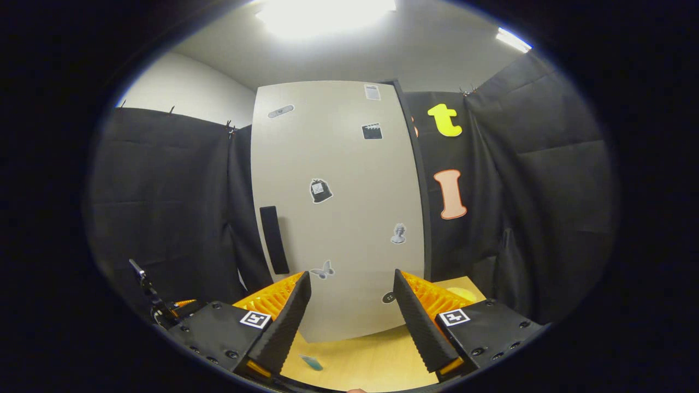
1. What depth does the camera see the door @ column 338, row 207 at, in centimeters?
The door @ column 338, row 207 sits about 33.1 centimeters away.
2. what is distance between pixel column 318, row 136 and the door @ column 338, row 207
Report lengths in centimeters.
Estimated: 16.3 centimeters.
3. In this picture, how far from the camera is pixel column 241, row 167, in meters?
Its depth is about 0.874 meters.
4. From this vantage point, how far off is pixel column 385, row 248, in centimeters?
The camera is 34.3 centimeters from pixel column 385, row 248.
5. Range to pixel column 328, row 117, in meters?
Estimated at 0.325 meters.
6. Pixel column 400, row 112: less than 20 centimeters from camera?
No.
